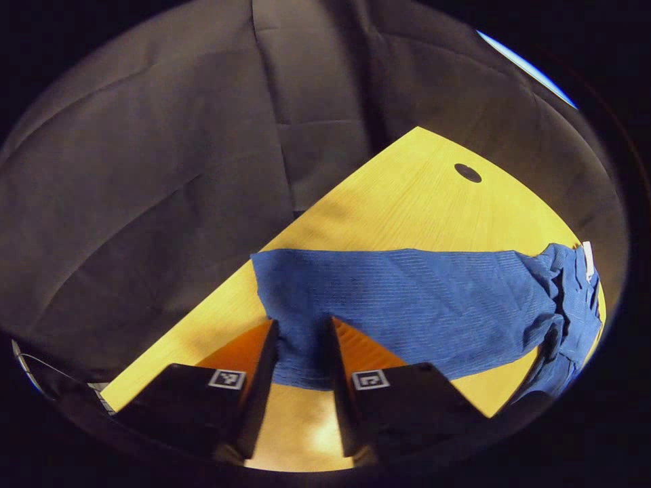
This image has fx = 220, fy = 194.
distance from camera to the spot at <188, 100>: 251mm
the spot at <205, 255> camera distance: 488mm
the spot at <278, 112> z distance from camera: 412mm
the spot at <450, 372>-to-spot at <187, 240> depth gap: 313mm
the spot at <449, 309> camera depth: 153mm
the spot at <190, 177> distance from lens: 355mm
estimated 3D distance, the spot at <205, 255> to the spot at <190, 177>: 234mm
